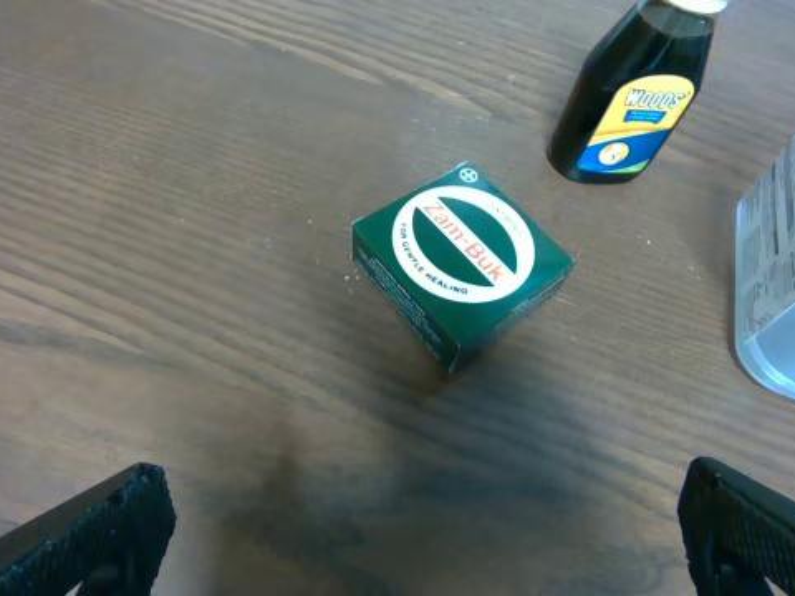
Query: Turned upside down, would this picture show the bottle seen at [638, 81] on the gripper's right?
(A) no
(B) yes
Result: (A)
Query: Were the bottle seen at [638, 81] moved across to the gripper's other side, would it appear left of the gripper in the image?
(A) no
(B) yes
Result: (B)
